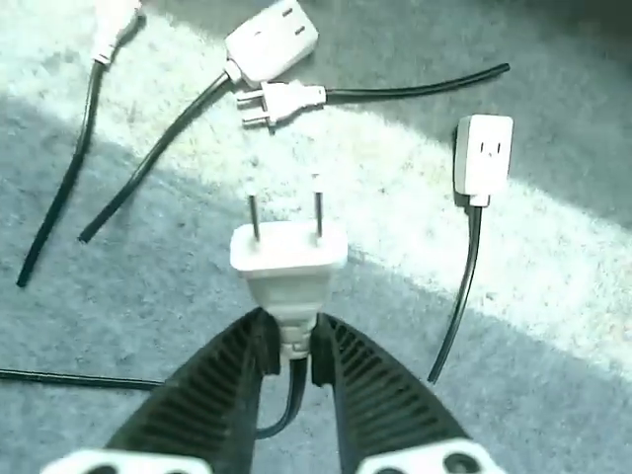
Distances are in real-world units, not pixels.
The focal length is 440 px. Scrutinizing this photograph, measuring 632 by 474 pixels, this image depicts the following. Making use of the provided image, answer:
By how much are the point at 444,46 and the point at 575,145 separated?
0.122 m

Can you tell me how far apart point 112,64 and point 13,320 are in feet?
0.505

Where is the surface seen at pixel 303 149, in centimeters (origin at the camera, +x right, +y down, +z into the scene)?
(-1.5, -5.5, 28.2)

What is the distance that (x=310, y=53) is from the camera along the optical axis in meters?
0.281

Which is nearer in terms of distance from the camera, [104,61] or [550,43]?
[104,61]

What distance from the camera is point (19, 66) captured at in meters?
0.245

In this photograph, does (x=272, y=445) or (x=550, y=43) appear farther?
(x=550, y=43)

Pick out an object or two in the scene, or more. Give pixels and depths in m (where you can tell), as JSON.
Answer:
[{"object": "single outlet socket", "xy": [483, 150], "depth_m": 0.289}, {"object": "white outlet socket", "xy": [271, 40], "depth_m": 0.255}, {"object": "white two-prong plug", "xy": [287, 259], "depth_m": 0.101}, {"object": "grey carpet", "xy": [562, 285], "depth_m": 0.329}, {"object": "black cord", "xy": [295, 394]}]

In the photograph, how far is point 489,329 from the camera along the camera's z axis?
1.036 ft

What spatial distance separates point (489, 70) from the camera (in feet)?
1.013

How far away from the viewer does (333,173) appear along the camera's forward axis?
0.941ft

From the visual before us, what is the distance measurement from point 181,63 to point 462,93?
0.184 m

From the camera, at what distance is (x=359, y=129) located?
290 mm

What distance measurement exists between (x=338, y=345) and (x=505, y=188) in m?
0.244

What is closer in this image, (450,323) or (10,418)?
(10,418)

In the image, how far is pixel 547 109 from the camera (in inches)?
12.67

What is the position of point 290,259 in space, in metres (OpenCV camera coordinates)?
(-0.008, 0.005, 0.101)

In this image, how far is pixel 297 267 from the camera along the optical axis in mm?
101
